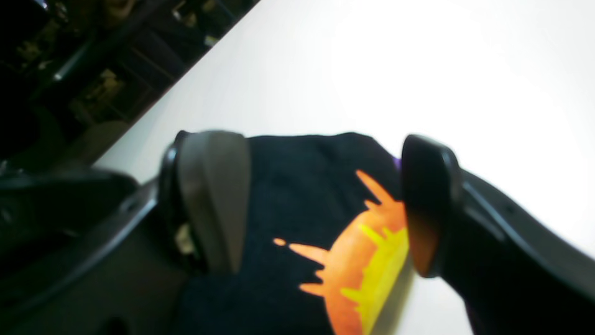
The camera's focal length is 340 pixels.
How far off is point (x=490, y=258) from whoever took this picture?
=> Looking through the camera, point (x=490, y=258) is about 6.7 cm away.
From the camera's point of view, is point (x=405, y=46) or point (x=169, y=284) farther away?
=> Measured from the camera, the farther of point (x=169, y=284) and point (x=405, y=46) is point (x=405, y=46).
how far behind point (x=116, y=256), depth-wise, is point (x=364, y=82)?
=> From the camera, point (x=364, y=82) is more distant than point (x=116, y=256) by 24.1 cm.
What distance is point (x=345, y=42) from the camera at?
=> The camera is separated from point (x=345, y=42) by 36.9 cm.
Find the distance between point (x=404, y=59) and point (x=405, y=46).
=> Taking depth into account, point (x=404, y=59) and point (x=405, y=46) are 1.9 cm apart.
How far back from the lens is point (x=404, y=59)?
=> The scene depth at point (x=404, y=59) is 29.8 cm.
